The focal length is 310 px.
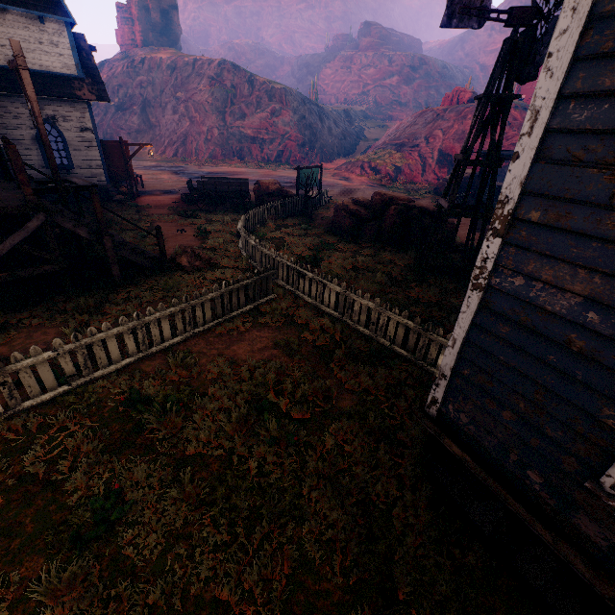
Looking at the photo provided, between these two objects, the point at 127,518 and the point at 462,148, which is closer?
the point at 127,518

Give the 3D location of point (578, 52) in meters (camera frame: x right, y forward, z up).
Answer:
(1.85, 2.10, 1.74)

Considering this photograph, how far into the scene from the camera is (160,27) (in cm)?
5831

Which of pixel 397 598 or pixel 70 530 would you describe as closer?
pixel 397 598

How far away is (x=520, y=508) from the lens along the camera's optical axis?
3.03 m

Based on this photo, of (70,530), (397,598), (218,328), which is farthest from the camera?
(218,328)

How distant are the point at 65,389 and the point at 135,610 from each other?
3.62 metres

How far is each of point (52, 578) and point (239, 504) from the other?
183cm

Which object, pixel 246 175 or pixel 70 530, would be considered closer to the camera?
pixel 70 530

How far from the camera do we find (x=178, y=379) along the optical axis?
5.71 m

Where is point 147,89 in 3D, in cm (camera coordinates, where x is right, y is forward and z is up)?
(-2499, 4803, 3400)

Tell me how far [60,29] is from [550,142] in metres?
20.9

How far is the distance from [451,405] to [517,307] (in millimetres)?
1486

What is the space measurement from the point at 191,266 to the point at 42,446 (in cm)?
614

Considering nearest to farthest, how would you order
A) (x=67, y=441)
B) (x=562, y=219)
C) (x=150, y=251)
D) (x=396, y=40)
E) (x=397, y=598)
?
(x=562, y=219) < (x=397, y=598) < (x=67, y=441) < (x=150, y=251) < (x=396, y=40)

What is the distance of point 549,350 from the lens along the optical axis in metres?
2.62

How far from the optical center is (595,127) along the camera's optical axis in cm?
210

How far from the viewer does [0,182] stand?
28.3ft

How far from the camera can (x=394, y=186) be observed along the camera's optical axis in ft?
95.5

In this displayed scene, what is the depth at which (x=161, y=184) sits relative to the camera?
23.8 meters

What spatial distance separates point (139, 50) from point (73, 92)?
5626 cm

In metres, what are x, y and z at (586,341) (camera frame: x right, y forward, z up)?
(2.16, 2.38, -0.26)

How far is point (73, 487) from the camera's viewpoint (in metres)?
3.94
